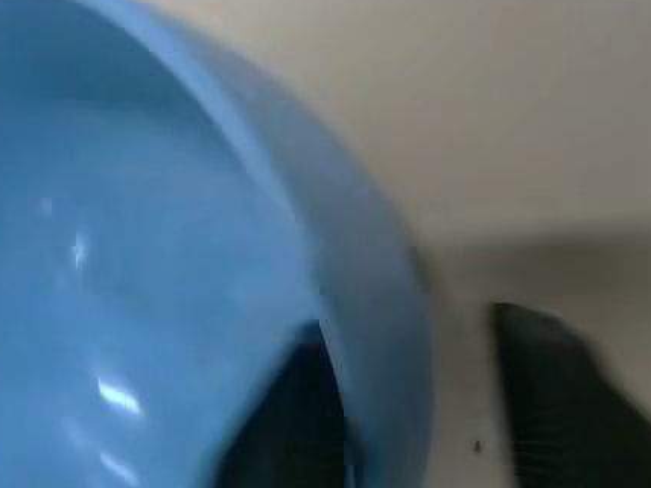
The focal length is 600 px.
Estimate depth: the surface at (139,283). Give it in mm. 157 mm.
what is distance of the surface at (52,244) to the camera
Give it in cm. 16.0 cm.
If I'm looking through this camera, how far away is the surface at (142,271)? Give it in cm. 15.5 cm.
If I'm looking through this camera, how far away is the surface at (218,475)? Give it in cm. 6.5 cm.
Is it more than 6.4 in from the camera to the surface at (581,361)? No.
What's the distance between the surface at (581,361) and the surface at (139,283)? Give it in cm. 11.5 cm.
